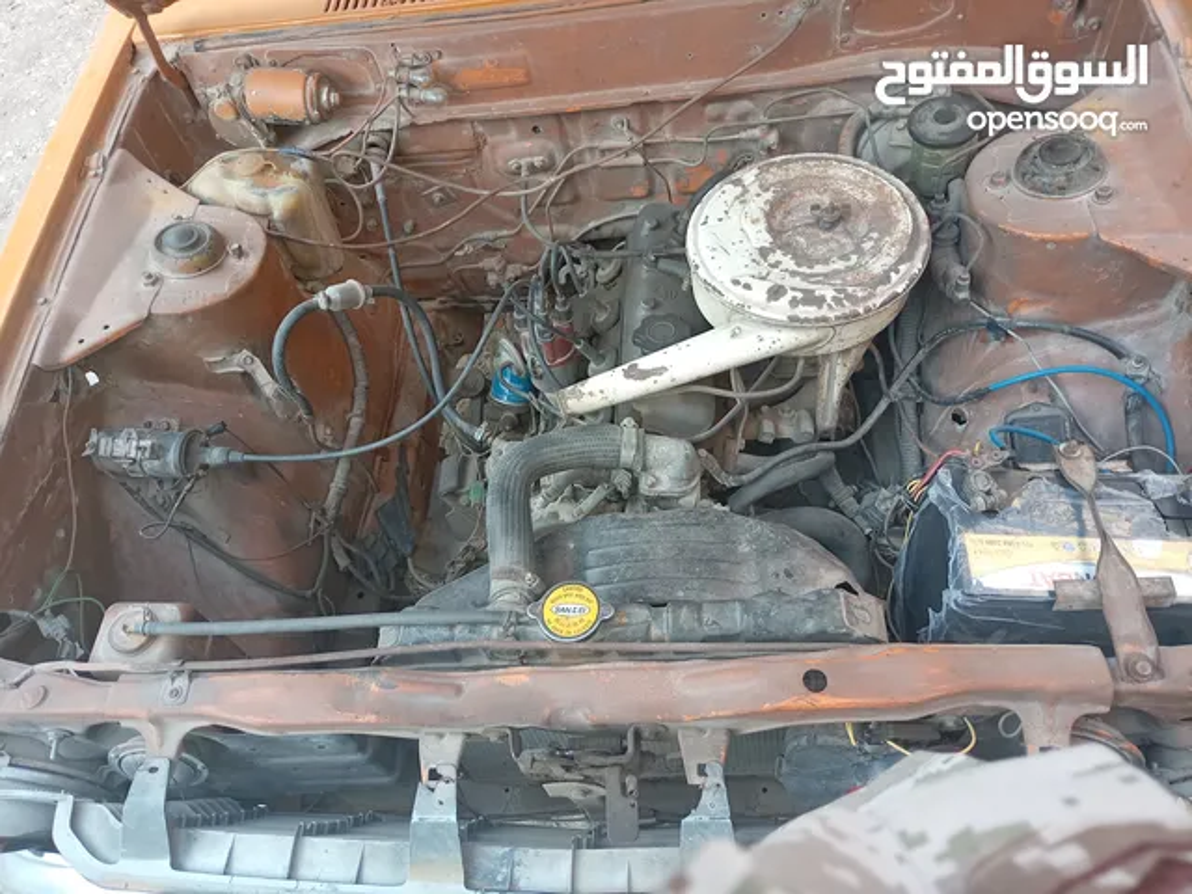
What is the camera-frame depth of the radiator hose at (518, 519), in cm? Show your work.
Edges: (636, 425), (489, 604)
Real span parallel to the image plane ≈ 23.0 cm
Span in the image = √((636 - 489)² + (604 - 425)²) = 232 px
Focal length ≈ 860 px
Depth = focal length × real span / span in the image = 860 × 23.0 / 232 = 85.3 cm
